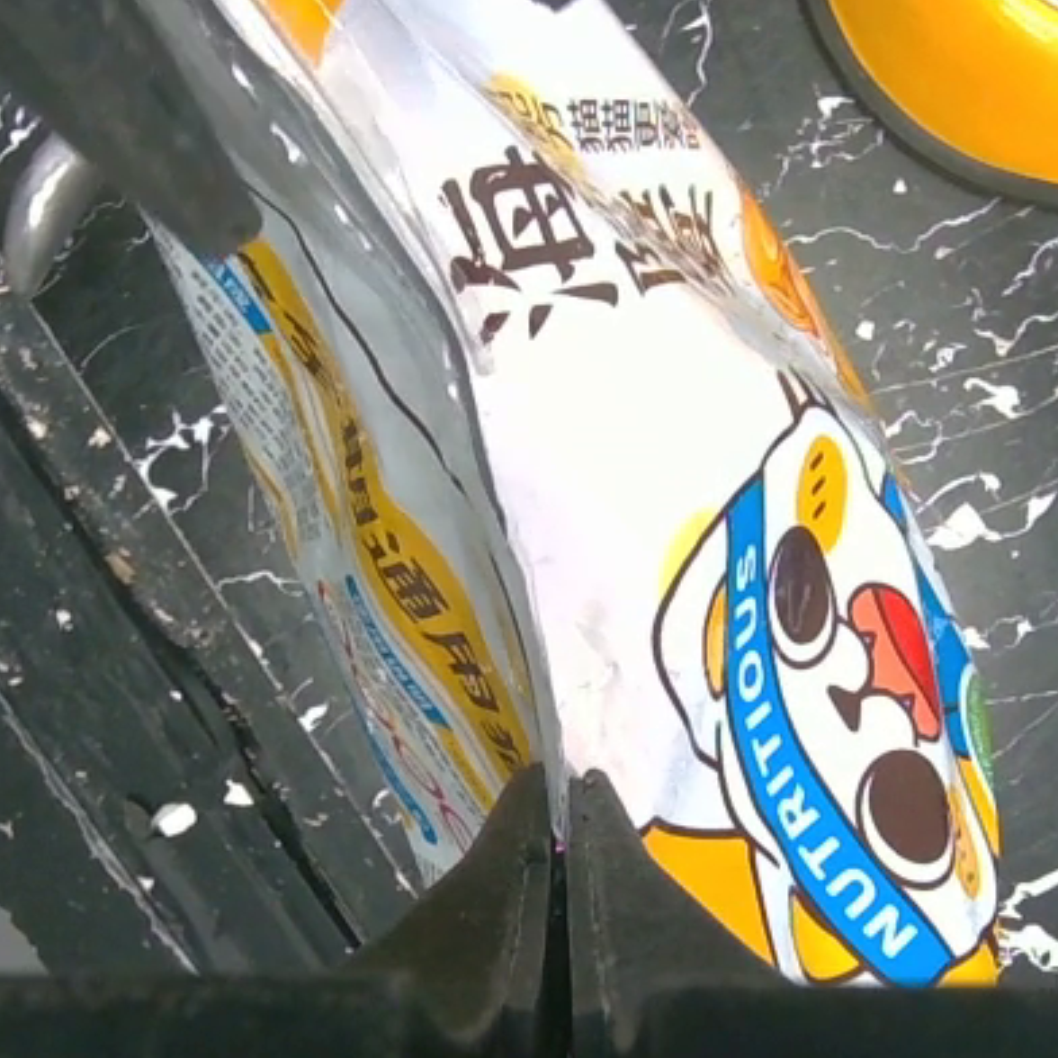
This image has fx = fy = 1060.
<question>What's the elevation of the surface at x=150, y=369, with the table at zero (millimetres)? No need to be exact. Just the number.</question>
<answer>0</answer>
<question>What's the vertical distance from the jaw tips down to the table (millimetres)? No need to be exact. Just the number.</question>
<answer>255</answer>
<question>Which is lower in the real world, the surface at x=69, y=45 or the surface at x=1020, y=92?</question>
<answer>surface at x=1020, y=92</answer>
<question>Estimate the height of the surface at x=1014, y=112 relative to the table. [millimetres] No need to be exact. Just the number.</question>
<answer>25</answer>
